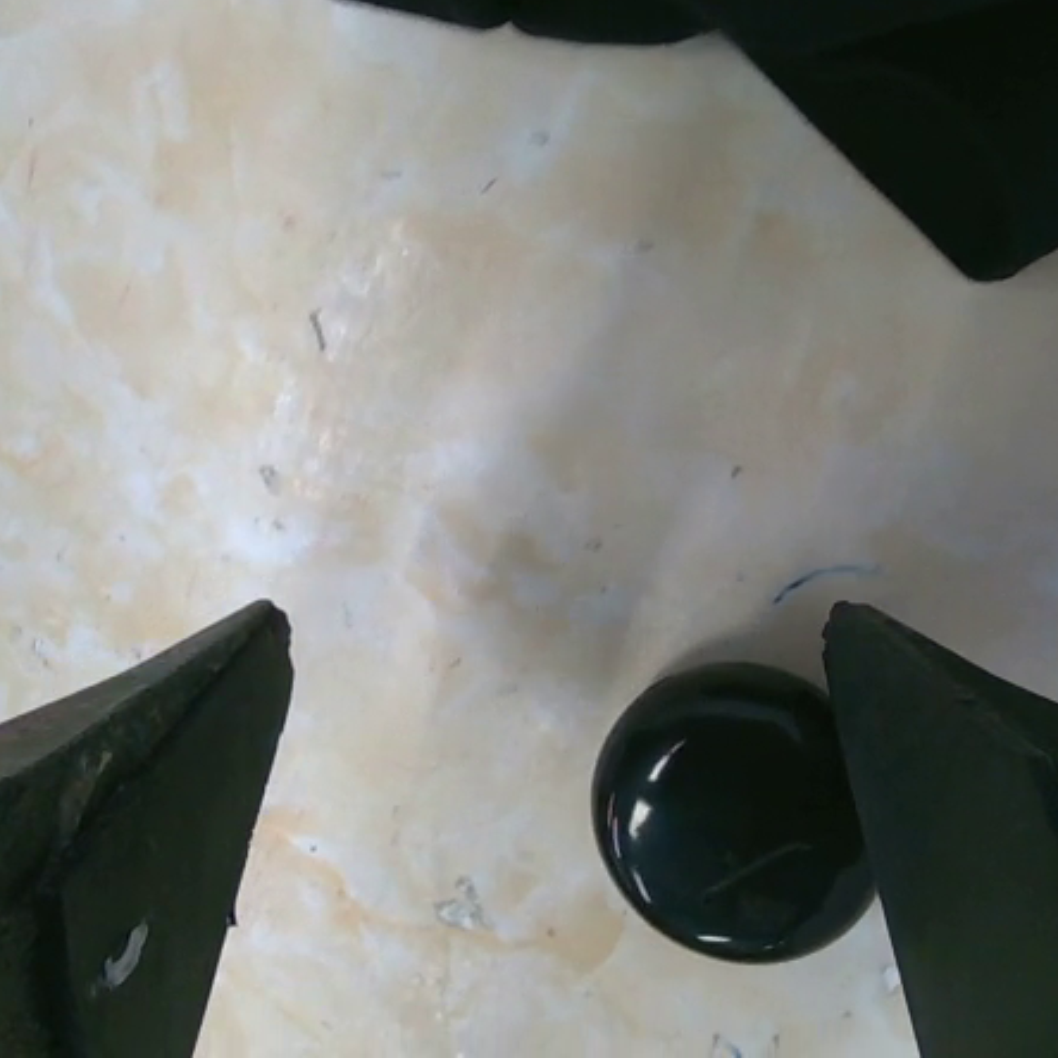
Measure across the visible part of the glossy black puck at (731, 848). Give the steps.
True span ≈ 4.6 cm
Endpoints: (688, 671), (760, 962)
Span in the image = √((760 − 688)² + (962 − 671)²) = 300 px
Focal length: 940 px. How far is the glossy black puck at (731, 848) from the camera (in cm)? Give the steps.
Distance from the camera = focal length × true span ÷ span in the image = 940 × 4.6 ÷ 300 = 14.4 cm
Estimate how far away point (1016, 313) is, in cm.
14.1
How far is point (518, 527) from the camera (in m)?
0.171
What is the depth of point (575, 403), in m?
0.164
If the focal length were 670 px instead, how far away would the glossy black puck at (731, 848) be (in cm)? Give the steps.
Distance from the camera = focal length × true span ÷ span in the image = 670 × 4.6 ÷ 300 = 10.3 cm
